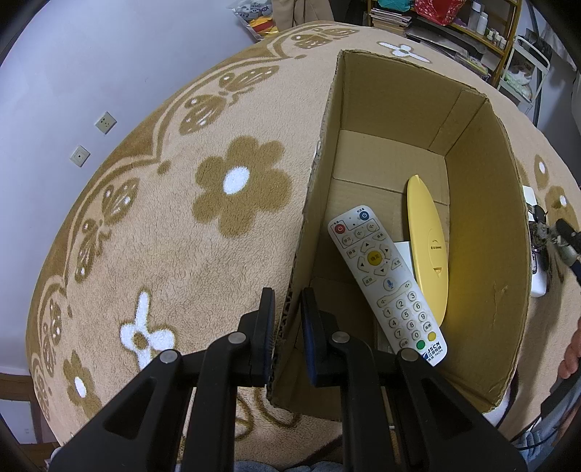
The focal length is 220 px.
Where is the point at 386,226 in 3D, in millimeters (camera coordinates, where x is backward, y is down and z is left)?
(-192, -10, -91)

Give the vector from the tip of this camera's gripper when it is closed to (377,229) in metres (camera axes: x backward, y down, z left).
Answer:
(-0.038, -0.041, -0.071)

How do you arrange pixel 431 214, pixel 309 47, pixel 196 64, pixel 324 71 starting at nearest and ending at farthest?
pixel 431 214, pixel 324 71, pixel 309 47, pixel 196 64

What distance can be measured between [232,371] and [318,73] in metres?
0.365

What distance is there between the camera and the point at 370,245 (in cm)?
16.4

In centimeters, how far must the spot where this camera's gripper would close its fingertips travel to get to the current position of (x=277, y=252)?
7.4

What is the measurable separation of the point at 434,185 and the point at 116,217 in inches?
15.77

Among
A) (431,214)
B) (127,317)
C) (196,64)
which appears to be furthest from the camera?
(196,64)

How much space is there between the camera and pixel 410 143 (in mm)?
211

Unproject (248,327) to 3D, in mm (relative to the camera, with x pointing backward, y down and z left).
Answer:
(-89, 38, 17)

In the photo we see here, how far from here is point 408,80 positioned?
13.5 centimetres

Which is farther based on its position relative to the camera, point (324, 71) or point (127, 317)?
point (324, 71)

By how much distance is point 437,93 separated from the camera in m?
0.133

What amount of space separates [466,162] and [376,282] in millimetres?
153

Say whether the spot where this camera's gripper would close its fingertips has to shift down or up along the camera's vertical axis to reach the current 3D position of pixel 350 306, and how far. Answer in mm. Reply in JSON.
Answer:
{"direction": "down", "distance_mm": 24}

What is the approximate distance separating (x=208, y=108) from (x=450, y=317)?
40.2 centimetres

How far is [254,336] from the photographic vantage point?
0.081 meters

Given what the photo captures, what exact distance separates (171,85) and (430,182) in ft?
3.848

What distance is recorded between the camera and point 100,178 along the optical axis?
0.298 metres

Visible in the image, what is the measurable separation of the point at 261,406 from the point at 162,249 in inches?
7.52

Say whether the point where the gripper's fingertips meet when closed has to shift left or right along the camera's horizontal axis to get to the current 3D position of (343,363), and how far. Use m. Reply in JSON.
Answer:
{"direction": "right", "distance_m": 0.020}

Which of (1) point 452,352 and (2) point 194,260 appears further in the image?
(2) point 194,260

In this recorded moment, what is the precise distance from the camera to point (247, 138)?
0.248 metres

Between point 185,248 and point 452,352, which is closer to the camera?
point 452,352

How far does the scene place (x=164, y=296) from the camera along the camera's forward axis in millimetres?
204

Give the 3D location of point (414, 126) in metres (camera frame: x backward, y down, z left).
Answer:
(-0.183, -0.115, -0.132)

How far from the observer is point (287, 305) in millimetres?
99
